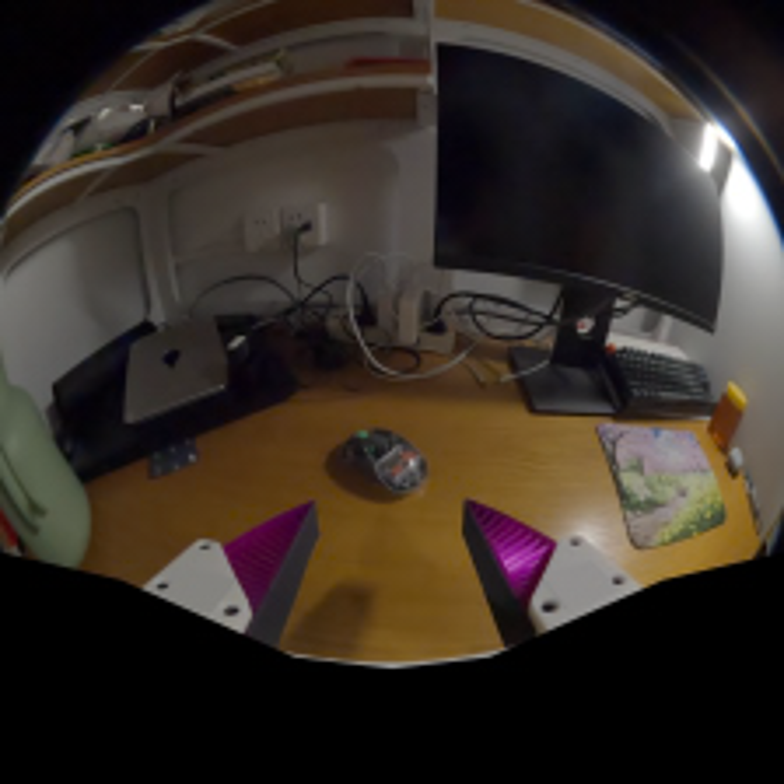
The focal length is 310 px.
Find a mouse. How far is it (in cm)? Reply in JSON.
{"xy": [386, 460], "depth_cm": 29.5}
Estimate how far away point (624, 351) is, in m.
0.42
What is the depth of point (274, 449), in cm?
33.9
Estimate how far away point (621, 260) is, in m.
0.28
